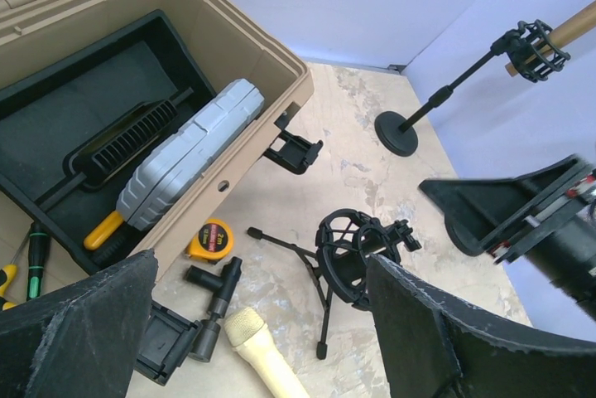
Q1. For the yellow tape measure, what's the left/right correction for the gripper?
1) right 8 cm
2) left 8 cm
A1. 2

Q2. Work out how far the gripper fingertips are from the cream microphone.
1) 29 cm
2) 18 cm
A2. 1

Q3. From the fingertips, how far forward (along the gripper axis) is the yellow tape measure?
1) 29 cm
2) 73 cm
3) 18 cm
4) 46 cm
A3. 3

